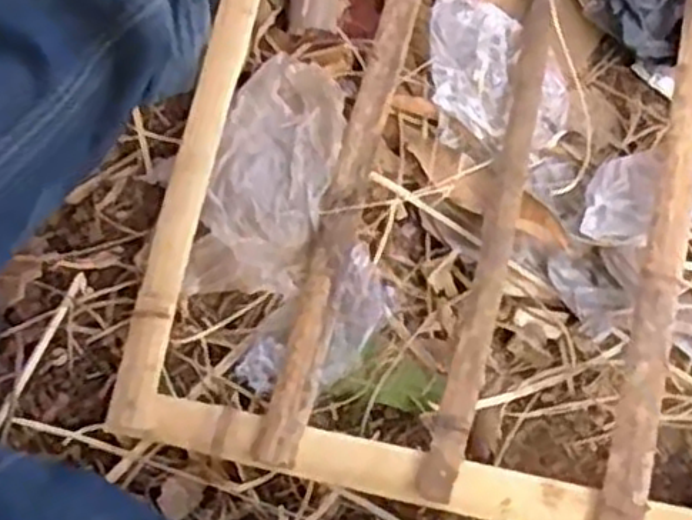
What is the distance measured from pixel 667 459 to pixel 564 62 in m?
0.369

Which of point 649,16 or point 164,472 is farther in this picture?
point 649,16

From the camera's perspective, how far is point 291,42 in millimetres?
817

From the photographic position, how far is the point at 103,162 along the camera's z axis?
0.773 meters

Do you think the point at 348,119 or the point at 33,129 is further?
the point at 348,119

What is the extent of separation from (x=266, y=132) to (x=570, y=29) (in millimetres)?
315

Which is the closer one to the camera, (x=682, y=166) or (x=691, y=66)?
(x=682, y=166)

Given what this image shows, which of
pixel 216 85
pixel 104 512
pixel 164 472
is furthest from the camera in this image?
pixel 216 85

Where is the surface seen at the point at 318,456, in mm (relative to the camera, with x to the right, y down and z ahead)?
(-18, 135, 655)

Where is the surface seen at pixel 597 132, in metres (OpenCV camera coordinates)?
(0.227, -0.115, 0.825)

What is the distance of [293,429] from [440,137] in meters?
0.280

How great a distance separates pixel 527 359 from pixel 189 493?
0.268 metres

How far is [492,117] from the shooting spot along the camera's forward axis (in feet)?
2.653

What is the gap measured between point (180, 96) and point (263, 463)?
328 mm

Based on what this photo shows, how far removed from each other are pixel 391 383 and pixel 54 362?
10.11 inches

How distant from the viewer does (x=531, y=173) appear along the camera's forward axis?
30.89 inches

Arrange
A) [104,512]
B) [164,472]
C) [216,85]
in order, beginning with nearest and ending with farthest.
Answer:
[104,512] → [164,472] → [216,85]

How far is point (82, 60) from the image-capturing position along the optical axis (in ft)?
2.295

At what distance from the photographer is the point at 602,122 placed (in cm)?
83.4

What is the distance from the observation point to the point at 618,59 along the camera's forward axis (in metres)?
0.869

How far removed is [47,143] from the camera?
0.672m

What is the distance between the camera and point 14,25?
26.90 inches

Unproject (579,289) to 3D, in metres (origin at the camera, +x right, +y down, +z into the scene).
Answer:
(0.184, 0.023, 0.725)
